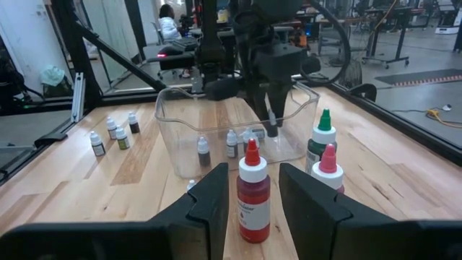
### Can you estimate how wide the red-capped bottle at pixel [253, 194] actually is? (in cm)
approximately 3.3 centimetres

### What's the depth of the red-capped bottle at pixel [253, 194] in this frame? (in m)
approximately 0.225 metres

